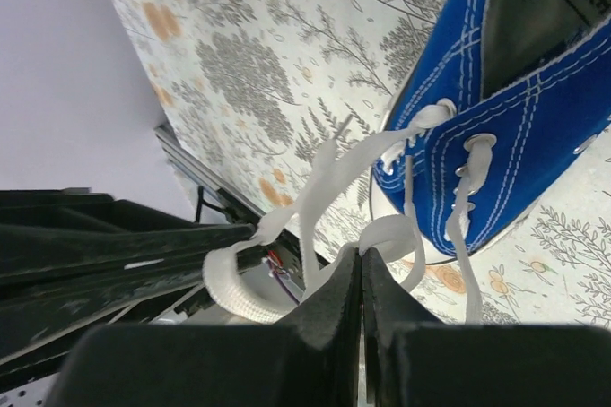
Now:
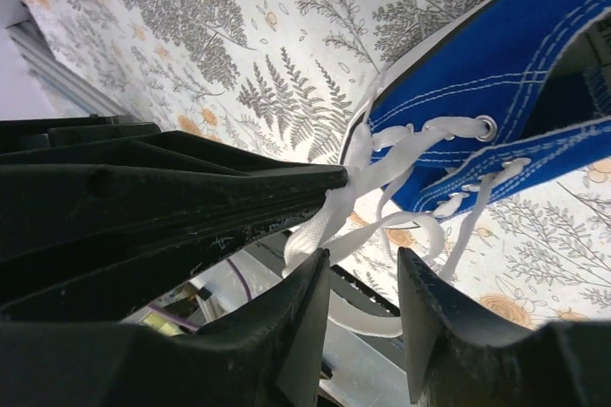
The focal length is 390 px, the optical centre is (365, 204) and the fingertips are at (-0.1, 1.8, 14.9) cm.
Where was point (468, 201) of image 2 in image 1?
[479, 216]
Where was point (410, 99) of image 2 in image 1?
[403, 112]
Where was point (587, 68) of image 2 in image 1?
[573, 36]
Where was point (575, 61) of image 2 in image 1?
[551, 21]
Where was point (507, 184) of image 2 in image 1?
[503, 183]
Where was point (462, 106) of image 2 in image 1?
[429, 97]
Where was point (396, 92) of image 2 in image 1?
[397, 110]
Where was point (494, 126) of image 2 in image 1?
[453, 108]
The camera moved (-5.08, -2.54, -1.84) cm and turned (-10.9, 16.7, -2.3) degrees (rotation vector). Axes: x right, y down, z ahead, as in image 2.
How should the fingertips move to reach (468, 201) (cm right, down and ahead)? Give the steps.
In image 1: (479, 216)
Lens distortion: small
Without the rotation = (479, 216) rotated by (10.9, -16.7, 2.3) degrees = (363, 144)
Shift in x = 363 - 468 = -105 px
Pixels from centre = 363 - 365 = -2 px
Depth = (focal length · move right - pixels from centre · move ahead) / shift = (390 · (-5.08) - (-2) · (-1.84)) / (-105) = (-1981.2 - 3.68) / (-105) = -1984.88 / (-105) = 18.9 cm
Right of the camera = (x - centre x) · depth / focal length = (468 - 365) · 18.9 / 390 = 5.0 cm
Down from the camera = (y - centre y) · depth / focal length = (201 - 204) · 18.9 / 390 = -0.1 cm
Offset = (right, down, depth) - fingertips = (5.0, -0.1, 18.9) - (-0.1, 1.8, 14.9) = (5.1, -1.9, 4.0) cm
Would the fingertips close on that exact spot? no
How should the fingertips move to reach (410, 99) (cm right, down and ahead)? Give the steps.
In image 1: (403, 112)
Lens distortion: small
Without the rotation = (403, 112) rotated by (10.9, -16.7, 2.3) degrees = (292, 26)
Shift in x = 292 - 410 = -118 px
Pixels from centre = 292 - 365 = -73 px
Depth = (focal length · move right - pixels from centre · move ahead) / shift = (390 · (-5.08) - (-73) · (-1.84)) / (-118) = (-1981.2 - 134.32) / (-118) = -2115.52 / (-118) = 17.9 cm
Right of the camera = (x - centre x) · depth / focal length = (410 - 365) · 17.9 / 390 = 2.1 cm
Down from the camera = (y - centre y) · depth / focal length = (99 - 204) · 17.9 / 390 = -4.8 cm
Offset = (right, down, depth) - fingertips = (2.1, -4.8, 17.9) - (-0.1, 1.8, 14.9) = (2.2, -6.6, 3.0) cm
Would the fingertips close on that exact spot? no
